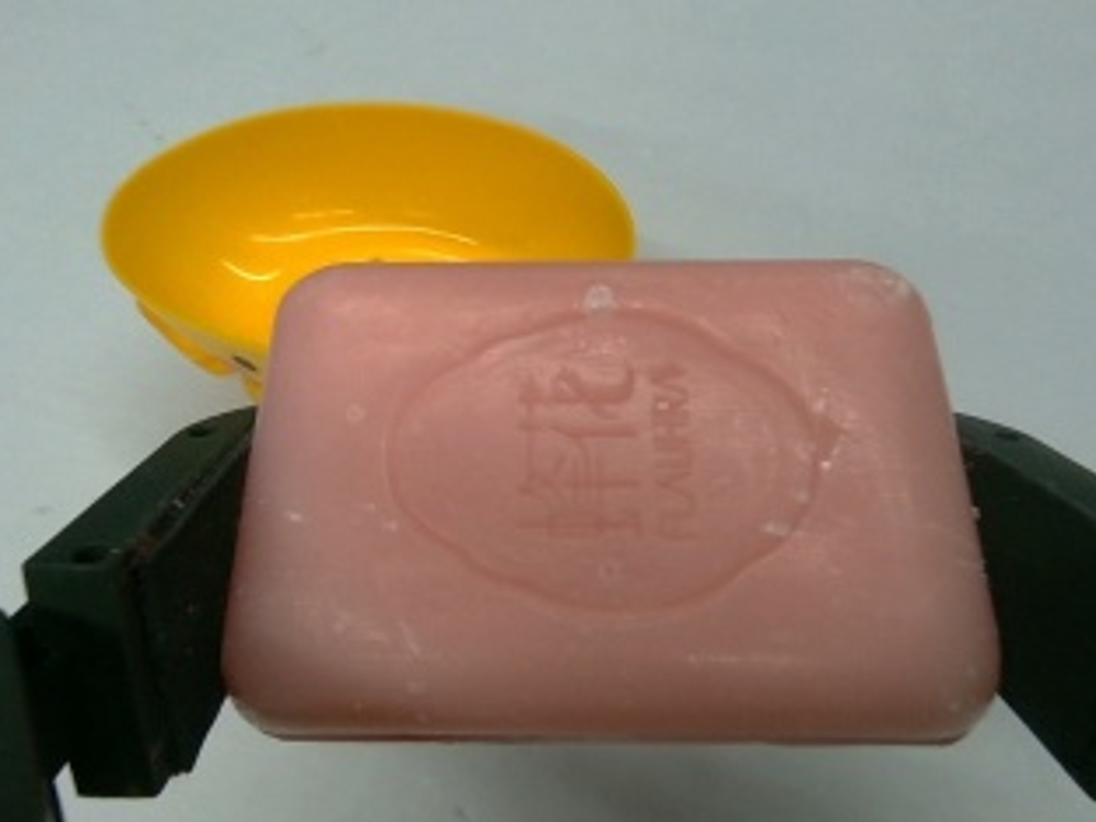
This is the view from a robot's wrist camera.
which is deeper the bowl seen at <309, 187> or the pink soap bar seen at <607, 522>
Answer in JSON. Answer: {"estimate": "bowl"}
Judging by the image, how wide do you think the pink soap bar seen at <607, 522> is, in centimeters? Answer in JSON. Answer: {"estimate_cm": 4.9}
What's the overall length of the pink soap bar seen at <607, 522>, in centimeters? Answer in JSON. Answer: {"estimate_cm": 7.3}
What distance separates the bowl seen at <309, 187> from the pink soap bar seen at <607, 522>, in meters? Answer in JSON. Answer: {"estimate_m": 0.156}
